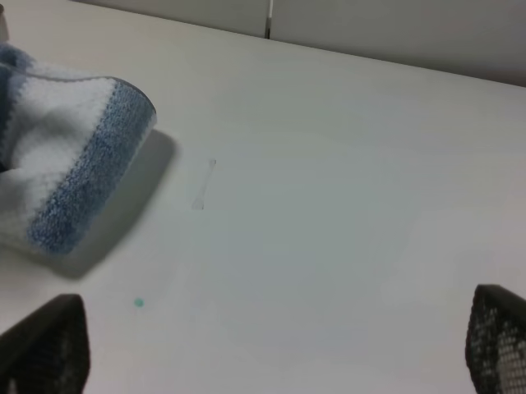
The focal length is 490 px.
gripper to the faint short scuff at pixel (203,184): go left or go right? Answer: Left, no doubt.
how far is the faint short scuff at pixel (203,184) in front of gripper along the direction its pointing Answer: Close to 14.0 inches.
